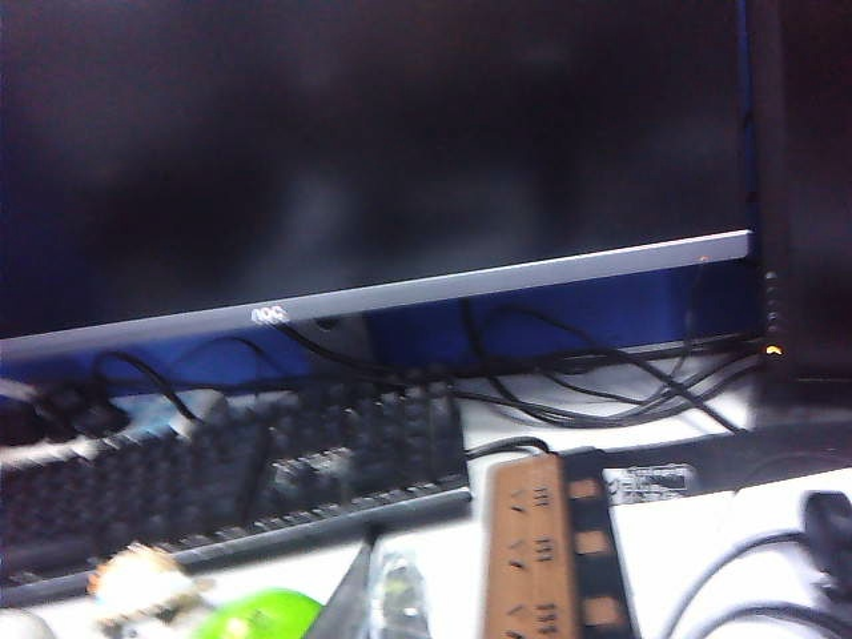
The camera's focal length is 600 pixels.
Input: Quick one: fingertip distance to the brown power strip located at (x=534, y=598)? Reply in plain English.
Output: The Euclidean distance from the gripper fingertips to the brown power strip located at (x=534, y=598) is 21.0 cm.
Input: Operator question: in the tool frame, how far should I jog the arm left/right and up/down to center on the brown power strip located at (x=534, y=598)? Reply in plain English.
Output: The in-plane displacement from the gripper axis to the brown power strip located at (x=534, y=598) amounts to 5.3 cm to the right and 17.2 cm down.
